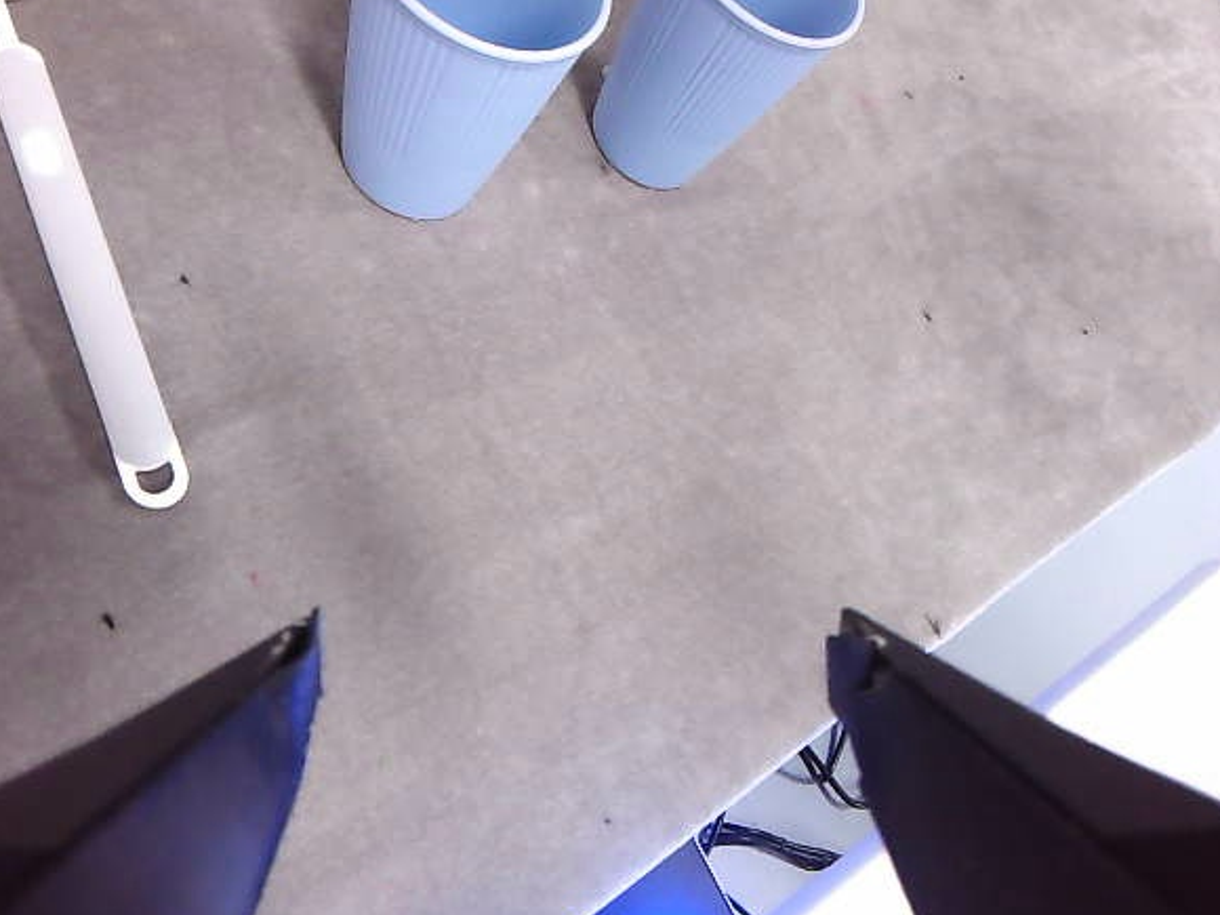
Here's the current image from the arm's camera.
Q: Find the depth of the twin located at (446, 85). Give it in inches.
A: 12.0
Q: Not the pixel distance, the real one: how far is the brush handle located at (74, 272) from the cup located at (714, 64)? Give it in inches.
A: 9.2
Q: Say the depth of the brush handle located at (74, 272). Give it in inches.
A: 12.0
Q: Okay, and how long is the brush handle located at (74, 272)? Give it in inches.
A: 6.5
